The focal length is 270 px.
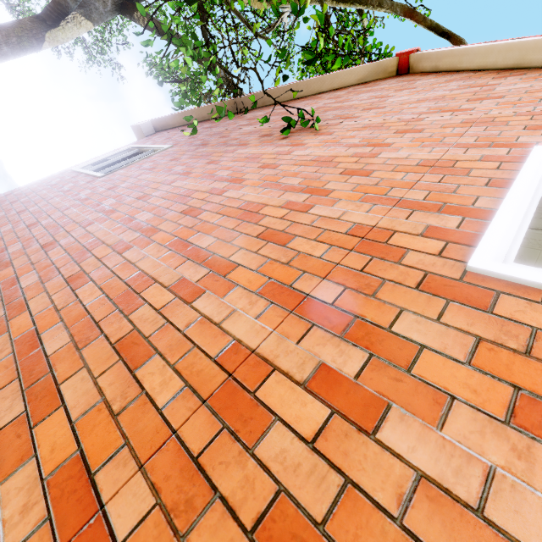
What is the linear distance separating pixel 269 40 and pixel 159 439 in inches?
179

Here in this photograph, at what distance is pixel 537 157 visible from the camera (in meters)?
1.68

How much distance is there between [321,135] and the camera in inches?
129

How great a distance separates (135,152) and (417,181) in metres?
5.86

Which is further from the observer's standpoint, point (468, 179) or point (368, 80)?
point (368, 80)

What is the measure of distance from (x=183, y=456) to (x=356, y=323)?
2.47 ft

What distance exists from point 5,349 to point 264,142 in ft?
11.0

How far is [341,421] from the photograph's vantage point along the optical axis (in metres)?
0.82

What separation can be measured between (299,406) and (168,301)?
36.3 inches

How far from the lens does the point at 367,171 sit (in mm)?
2168

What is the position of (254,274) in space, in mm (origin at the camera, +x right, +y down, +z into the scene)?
(-90, 21, 1475)

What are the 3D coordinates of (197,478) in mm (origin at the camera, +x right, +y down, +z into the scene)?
(-214, 607, 792)

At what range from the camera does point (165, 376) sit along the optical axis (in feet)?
3.59

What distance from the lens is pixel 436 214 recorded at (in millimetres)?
1513

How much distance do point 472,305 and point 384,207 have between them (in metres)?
0.86

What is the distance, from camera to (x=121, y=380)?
113 cm

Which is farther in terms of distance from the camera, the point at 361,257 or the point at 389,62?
the point at 389,62

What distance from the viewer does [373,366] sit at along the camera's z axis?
0.93 metres

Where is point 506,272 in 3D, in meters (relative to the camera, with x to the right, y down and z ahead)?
(0.93, 0.01, 1.07)

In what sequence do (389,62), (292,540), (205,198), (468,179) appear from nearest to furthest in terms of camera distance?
(292,540)
(468,179)
(205,198)
(389,62)

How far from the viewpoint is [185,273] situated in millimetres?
1645

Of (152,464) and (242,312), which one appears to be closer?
(152,464)

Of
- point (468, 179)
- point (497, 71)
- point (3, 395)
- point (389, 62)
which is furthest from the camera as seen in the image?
point (389, 62)
